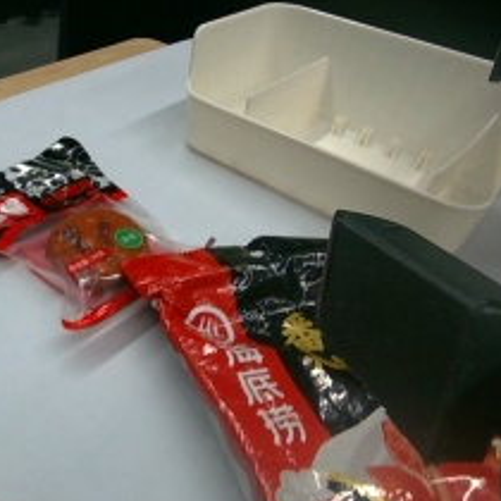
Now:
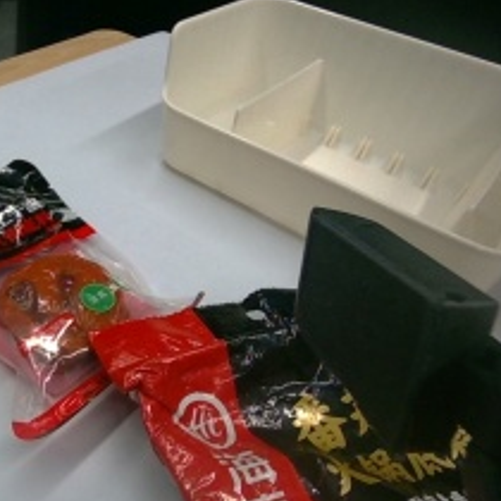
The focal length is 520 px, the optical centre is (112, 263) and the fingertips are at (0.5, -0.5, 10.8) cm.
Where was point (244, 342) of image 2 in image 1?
[244, 272]
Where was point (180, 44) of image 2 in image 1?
[202, 44]
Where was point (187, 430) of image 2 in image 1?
[196, 330]
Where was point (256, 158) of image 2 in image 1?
[266, 137]
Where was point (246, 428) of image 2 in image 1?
[244, 332]
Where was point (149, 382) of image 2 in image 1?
[167, 296]
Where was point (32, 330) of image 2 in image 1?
[76, 258]
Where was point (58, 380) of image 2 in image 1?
[97, 294]
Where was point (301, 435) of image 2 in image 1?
[288, 341]
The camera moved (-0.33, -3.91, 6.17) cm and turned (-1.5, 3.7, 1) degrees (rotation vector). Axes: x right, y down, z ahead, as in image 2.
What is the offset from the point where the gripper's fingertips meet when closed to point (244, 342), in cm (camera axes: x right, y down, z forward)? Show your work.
Same point in image 1: (244, 272)
Lens distortion: small
With the camera's turn undone = (244, 272) rotated by (1.5, -3.7, -1) degrees = (209, 256)
Shift in y = 256 - 342 = -86 px
Pixels from centre = 256 - 263 = -7 px
Depth = (focal length * move down - pixels from centre * move ahead) / shift = (520 * (-3.91) - (-7) * 6.17) / (-86) = (-2033.2 - (-43.19)) / (-86) = -1990.01 / (-86) = 23.1 cm
Right of the camera = (x - centre x) * depth / focal length = (244 - 112) * 23.1 / 520 = 5.9 cm
Down from the camera = (y - centre y) * depth / focal length = (342 - 263) * 23.1 / 520 = 3.5 cm
Offset = (right, down, depth) - fingertips = (5.9, 3.5, 23.1) - (0.5, -0.5, 10.8) = (5.4, 4.0, 12.3) cm
If I closed now, would that point be between the fingertips? no
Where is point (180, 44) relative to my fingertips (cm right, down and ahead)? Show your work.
Same point in image 1: (202, 44)
Lens distortion: small
With the camera's turn undone = (202, 44) rotated by (1.5, -3.7, -1) degrees = (165, 29)
Shift in x = 165 - 180 = -15 px
Pixels from centre = 165 - 112 = 53 px
Depth = (focal length * move right - pixels from centre * move ahead) / shift = (520 * (-0.33) - 53 * 6.17) / (-15) = (-171.6 - 327.01) / (-15) = -498.61 / (-15) = 33.2 cm
Right of the camera = (x - centre x) * depth / focal length = (180 - 112) * 33.2 / 520 = 4.3 cm
Down from the camera = (y - centre y) * depth / focal length = (44 - 263) * 33.2 / 520 = -14.0 cm
Offset = (right, down, depth) - fingertips = (4.3, -14.0, 33.2) - (0.5, -0.5, 10.8) = (3.8, -13.5, 22.4) cm
If I closed now, would that point be between the fingertips? no
